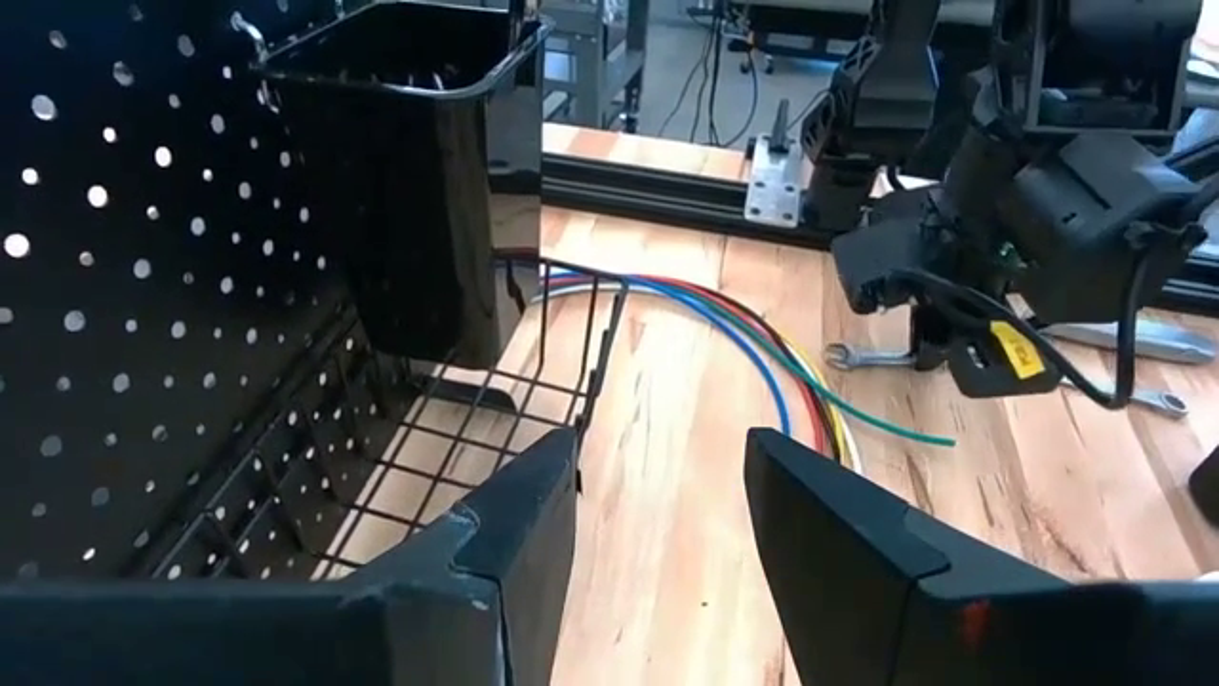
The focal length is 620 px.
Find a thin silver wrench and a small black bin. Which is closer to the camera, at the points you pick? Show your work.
Thin silver wrench: at (1162, 401), depth: about 45.4 cm
Small black bin: at (425, 130), depth: about 20.1 cm
Compare the depths: 20.1 < 45.4
Closer: small black bin
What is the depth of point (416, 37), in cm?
27.3
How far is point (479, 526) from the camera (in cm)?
6.8
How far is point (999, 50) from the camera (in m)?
0.31
